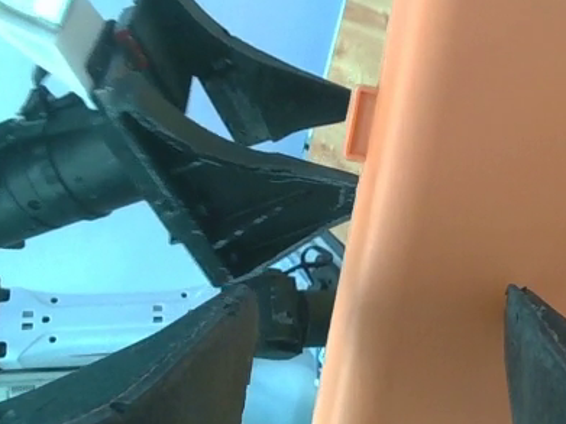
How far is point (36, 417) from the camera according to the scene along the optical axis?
78 millimetres

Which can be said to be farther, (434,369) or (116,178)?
(116,178)

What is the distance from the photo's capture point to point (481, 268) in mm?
142

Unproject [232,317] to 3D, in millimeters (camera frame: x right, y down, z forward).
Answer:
(-10, 21, 129)

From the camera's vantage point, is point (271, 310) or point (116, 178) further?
point (271, 310)

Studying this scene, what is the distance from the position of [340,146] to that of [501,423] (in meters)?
0.629

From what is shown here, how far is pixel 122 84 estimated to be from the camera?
0.247 m

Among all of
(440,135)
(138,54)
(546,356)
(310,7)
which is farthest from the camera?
(310,7)

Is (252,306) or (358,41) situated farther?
(358,41)

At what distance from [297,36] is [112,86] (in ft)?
2.139

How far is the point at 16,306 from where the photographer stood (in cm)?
57.4

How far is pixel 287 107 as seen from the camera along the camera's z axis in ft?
1.174

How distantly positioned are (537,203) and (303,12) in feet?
2.511

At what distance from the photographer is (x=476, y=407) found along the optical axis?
14.5 cm

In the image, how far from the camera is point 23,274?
0.884m

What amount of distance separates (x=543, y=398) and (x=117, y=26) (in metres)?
0.258

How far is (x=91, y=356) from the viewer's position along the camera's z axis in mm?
574

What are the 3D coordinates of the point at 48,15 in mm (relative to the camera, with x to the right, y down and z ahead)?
(-85, -73, 250)

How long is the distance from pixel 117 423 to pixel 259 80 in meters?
0.283

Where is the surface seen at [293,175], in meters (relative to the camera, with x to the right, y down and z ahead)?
(0.006, -0.015, 0.272)

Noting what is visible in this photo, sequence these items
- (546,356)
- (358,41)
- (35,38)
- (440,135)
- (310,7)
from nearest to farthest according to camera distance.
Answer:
1. (546,356)
2. (440,135)
3. (35,38)
4. (358,41)
5. (310,7)

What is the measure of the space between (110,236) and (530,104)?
32.22 inches

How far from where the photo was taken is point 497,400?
14.5cm
